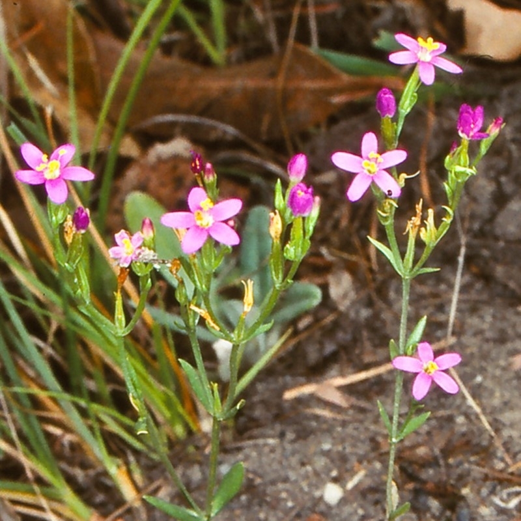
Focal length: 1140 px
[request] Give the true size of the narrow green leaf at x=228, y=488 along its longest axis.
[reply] 12mm
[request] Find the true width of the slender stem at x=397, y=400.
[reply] 1mm
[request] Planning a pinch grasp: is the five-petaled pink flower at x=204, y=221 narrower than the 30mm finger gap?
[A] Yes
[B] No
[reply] [A]
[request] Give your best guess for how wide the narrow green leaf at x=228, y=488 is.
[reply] 4mm
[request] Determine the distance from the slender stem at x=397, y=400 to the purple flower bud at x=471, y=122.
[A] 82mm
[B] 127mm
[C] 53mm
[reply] [C]
